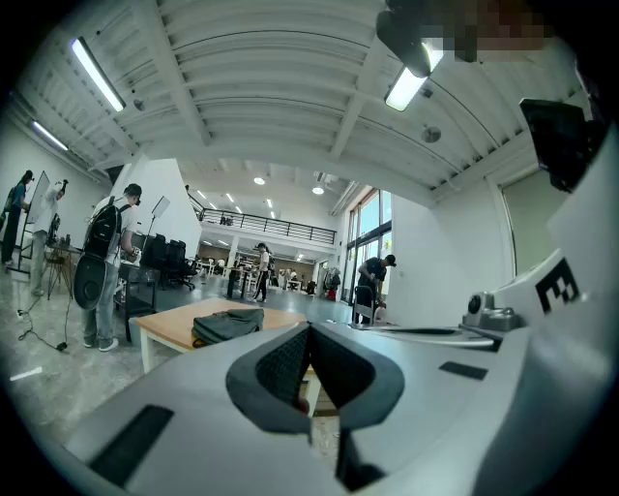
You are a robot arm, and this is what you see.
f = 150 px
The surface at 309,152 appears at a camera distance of 1.8 metres.
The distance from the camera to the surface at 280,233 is 7.0 metres.
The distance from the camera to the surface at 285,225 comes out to 7.0 metres.
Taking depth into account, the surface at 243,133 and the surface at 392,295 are 4.1 metres apart.
